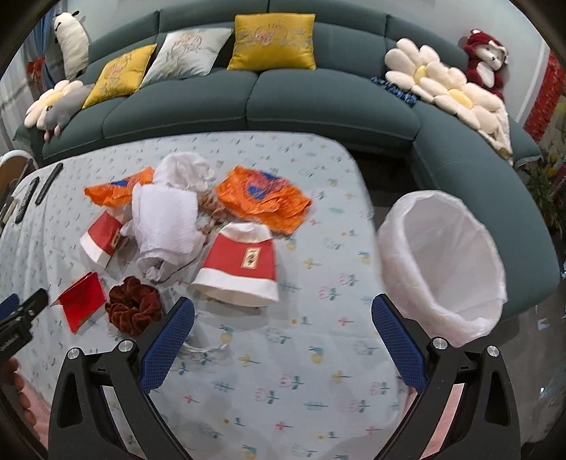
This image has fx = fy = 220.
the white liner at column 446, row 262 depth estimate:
377 mm
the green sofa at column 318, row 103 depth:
679 mm
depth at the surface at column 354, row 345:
210 mm
